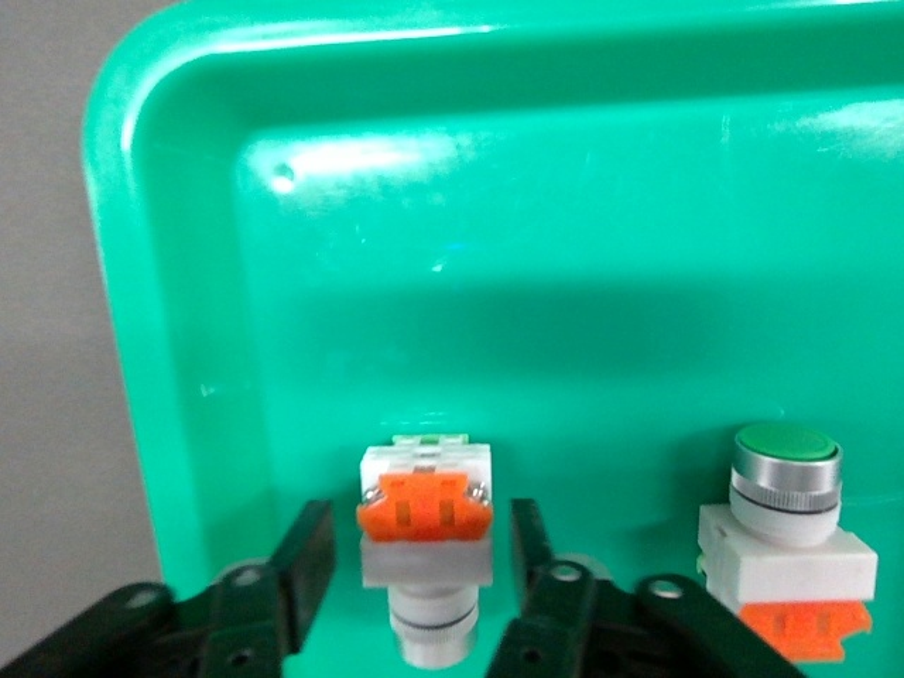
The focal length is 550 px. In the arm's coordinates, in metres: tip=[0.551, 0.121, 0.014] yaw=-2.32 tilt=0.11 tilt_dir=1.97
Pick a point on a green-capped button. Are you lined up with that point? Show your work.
Green-capped button: at (783, 441)
Going straight down, the gripper lands at: (421, 551)
Offset right in the image ≈ 0.107 m
Offset up in the image ≈ 0.034 m
Image right, in the arm's axes = (cos(yaw), sin(yaw)) = (cos(-2.32), sin(-2.32)) = (-0.681, -0.732)
Image up, in the arm's axes = (-sin(yaw), cos(yaw)) = (0.732, -0.681)
Move = offset right · image right + offset up · image up = 0.107 · (-0.681, -0.732) + 0.034 · (0.732, -0.681) = (-0.048, -0.101) m
New position = tip + move = (0.551, 0.121) + (-0.048, -0.101) = (0.503, 0.020) m
Length of the move = √((-0.048)² + (-0.101)²) = 0.112 m
Lined up (within 0.02 m)? 0.112 ≥ 0.02, so no
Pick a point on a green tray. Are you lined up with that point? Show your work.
Green tray: at (588, 236)
Going straight down, the gripper lands at: (421, 551)
Offset right in the image ≈ 0.049 m
Offset up in the image ≈ 0.092 m
Image right, in the arm's axes = (cos(yaw), sin(yaw)) = (cos(-2.32), sin(-2.32)) = (-0.681, -0.732)
Image up, in the arm's axes = (-sin(yaw), cos(yaw)) = (0.732, -0.681)
Move = offset right · image right + offset up · image up = 0.049 · (-0.681, -0.732) + 0.092 · (0.732, -0.681) = (0.034, -0.099) m
New position = tip + move = (0.551, 0.121) + (0.034, -0.099) = (0.585, 0.022) m
Length of the move = √(0.034² + (-0.099)²) = 0.105 m
Lined up (within 0.02 m)? 0.105 ≥ 0.02, so no
